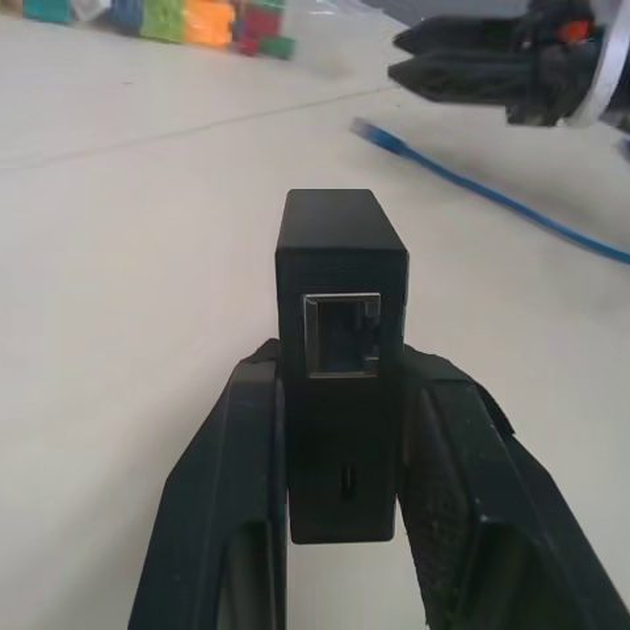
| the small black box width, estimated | 1.8 cm. |
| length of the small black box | 6.8 cm. |
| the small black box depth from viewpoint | 7.7 cm. |
